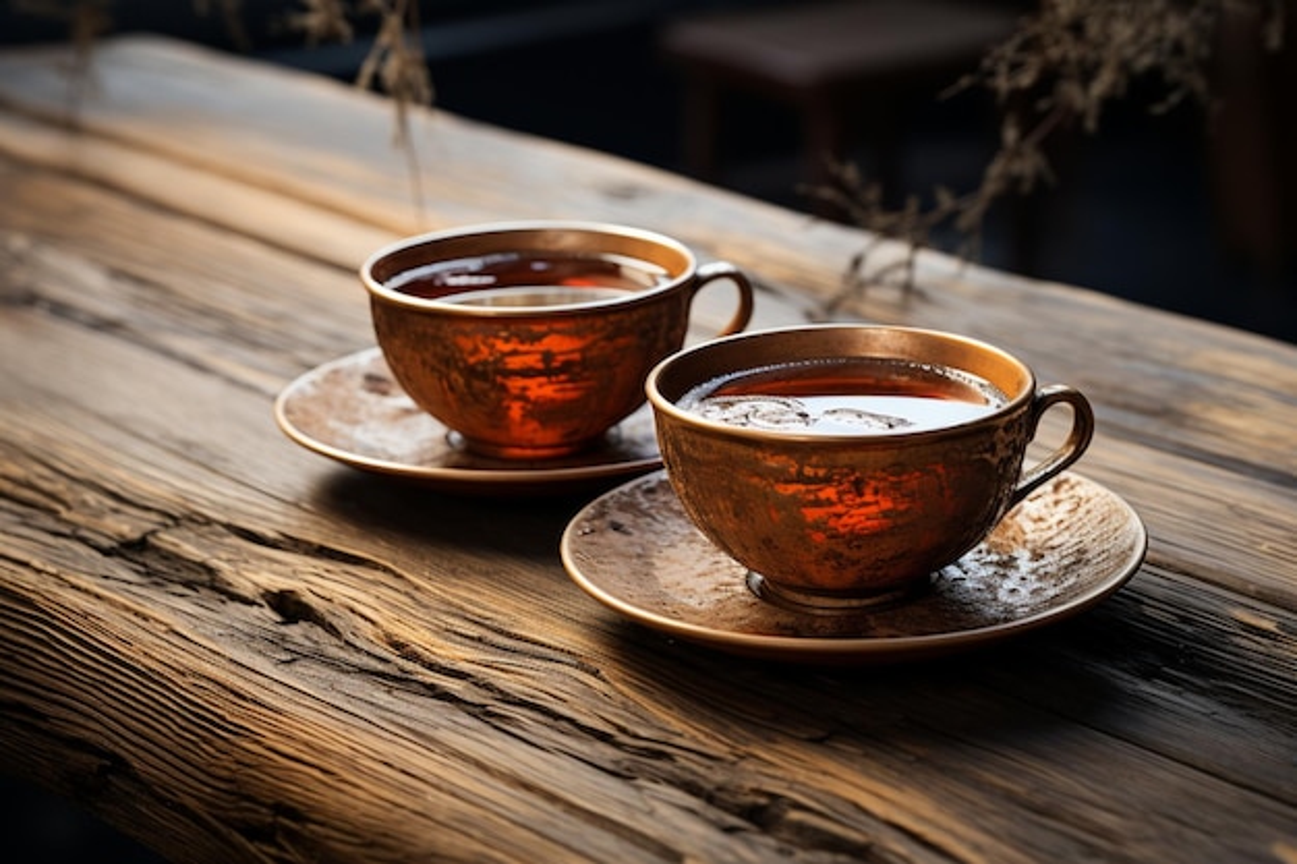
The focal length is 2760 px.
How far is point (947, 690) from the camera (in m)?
0.675
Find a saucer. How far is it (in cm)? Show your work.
Pixel: (927, 624)
Edges: (574, 579), (1138, 566)
Span in pixels = √((1138 - 574)² + (579 - 566)²) = 564 px
Actual span ≈ 14.4 cm
Distance from the camera = focal length · actual span / span in pixels = 2760 · 14.4 / 564 = 70.5 cm
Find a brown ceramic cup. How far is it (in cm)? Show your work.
Pixel: (850, 454)
Edges: (664, 458), (1086, 446)
Span in pixels = √((1086 - 664)² + (458 - 446)²) = 422 px
Actual span ≈ 10.4 cm
Distance from the camera = focal length · actual span / span in pixels = 2760 · 10.4 / 422 = 68.0 cm
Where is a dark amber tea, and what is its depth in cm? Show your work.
Pixel: (846, 396)
Edges: (680, 400), (1003, 396)
Span in pixels = √((1003 - 680)² + (400 - 396)²) = 323 px
Actual span ≈ 8.2 cm
Distance from the camera = focal length · actual span / span in pixels = 2760 · 8.2 / 323 = 70.1 cm
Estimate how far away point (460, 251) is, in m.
0.822
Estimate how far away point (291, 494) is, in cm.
81.0
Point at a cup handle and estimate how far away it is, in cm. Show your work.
Pixel: (1068, 446)
Edges: (1014, 504), (1076, 390)
Span in pixels = √((1076 - 1014)² + (504 - 390)²) = 130 px
Actual span ≈ 3.3 cm
Distance from the camera = focal length · actual span / span in pixels = 2760 · 3.3 / 130 = 70.1 cm
